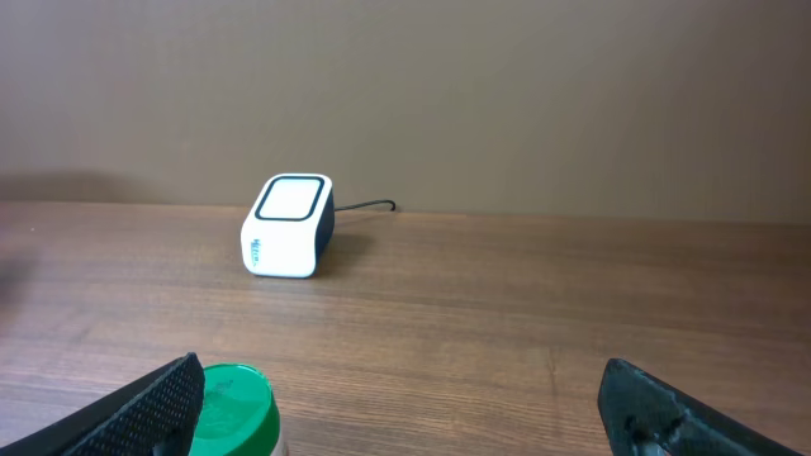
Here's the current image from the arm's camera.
(1) vertical offset, wrist-cam image, gripper line to the green-lidded jar @ (237, 431)
I need it in centimeters.
Solution: Down: 10.5 cm.
(2) Say whether the arm needs to shift left or right to align with the green-lidded jar @ (237, 431).
Solution: Left.
(3) How far forward, along the gripper's axis, is the green-lidded jar @ (237, 431) from the tips of the jaws in centimeters?
Solution: 7.0 cm.
